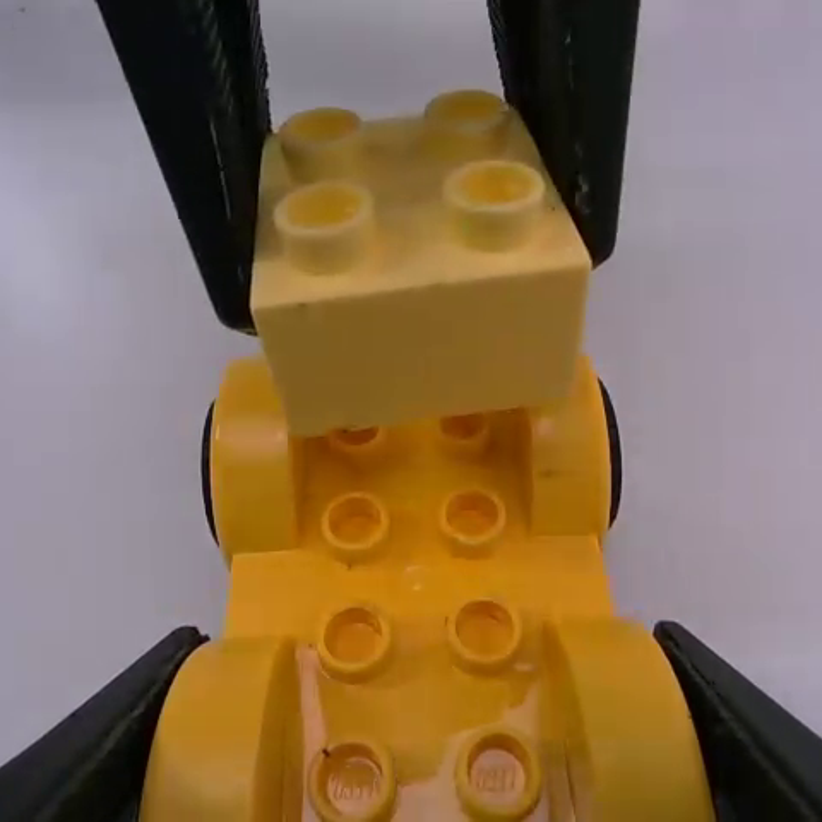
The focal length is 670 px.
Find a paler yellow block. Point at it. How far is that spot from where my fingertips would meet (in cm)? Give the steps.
Where the fingertips would meet: at (431, 665), depth: about 9.5 cm
Paler yellow block: at (422, 264), depth: about 6.7 cm
Forward = object depth - fingertip depth = 6.7 - 9.5 = -2.8 cm
Right of the fingertips: about -0.1 cm
Down from the fingertips: about -5.0 cm
Distance = sqrt(forward^2 + right^2 + down^2) = sqrt((-2.8)^2 + (-0.1)^2 + (-5.0)^2) = 5.7 cm
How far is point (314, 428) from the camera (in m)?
0.08
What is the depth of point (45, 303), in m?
0.16
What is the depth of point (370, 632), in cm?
8.9
